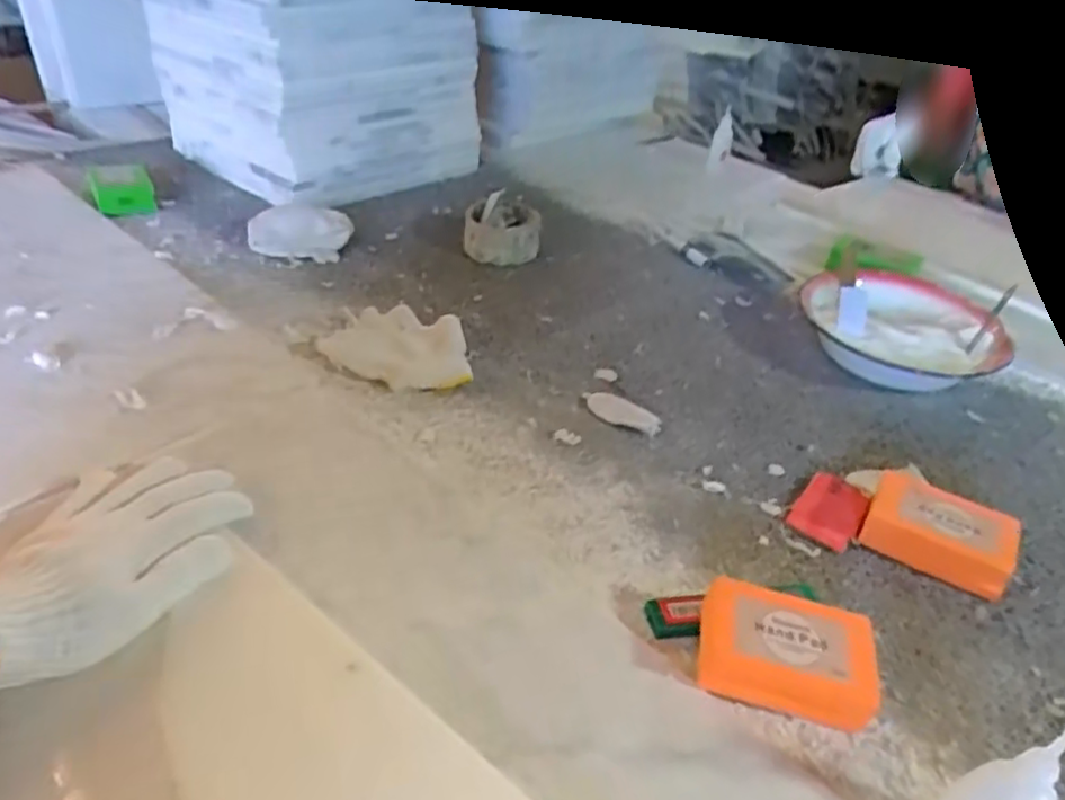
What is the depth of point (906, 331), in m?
0.696
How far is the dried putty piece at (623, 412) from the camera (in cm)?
63.3
